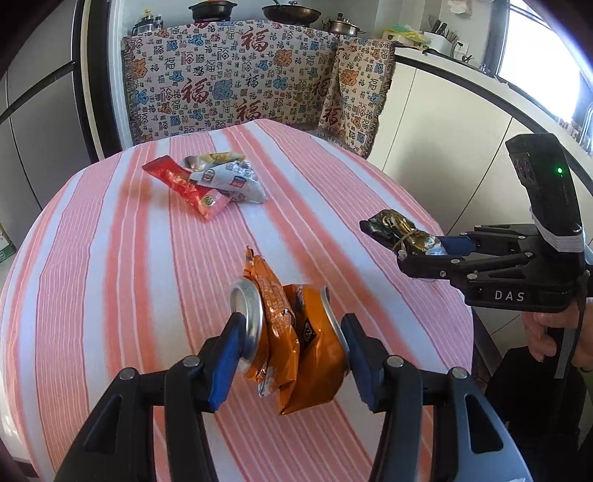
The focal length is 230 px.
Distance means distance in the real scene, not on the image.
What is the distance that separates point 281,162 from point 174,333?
29.3cm

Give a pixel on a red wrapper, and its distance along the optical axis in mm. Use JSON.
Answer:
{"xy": [185, 185], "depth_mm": 232}

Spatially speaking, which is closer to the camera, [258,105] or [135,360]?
[135,360]

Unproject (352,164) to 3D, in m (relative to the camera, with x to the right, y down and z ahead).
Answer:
(0.105, -0.161, 0.366)

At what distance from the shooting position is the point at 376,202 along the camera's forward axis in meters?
0.300

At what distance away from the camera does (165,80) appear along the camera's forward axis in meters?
0.603

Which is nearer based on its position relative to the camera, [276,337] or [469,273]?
[276,337]

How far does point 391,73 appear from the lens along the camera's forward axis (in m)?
0.650

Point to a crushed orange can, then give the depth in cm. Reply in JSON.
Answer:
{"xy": [315, 352], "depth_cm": 8.7}

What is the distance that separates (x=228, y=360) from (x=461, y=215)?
85.5cm

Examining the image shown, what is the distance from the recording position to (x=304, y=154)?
362mm

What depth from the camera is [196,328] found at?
0.163 m

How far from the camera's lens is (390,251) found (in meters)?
0.248

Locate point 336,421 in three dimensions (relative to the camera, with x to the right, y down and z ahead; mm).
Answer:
(32, 119, 131)

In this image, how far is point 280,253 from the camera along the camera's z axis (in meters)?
0.224

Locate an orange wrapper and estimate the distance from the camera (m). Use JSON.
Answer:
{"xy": [274, 311], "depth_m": 0.103}

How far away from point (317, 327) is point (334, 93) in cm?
117.1

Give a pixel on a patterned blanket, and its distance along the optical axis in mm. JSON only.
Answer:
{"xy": [237, 74], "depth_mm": 717}

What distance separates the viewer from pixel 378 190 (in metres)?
0.323

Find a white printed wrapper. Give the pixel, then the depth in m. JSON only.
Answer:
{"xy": [237, 178], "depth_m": 0.236}

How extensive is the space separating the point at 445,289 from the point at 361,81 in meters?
0.998

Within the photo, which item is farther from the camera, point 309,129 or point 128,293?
point 309,129
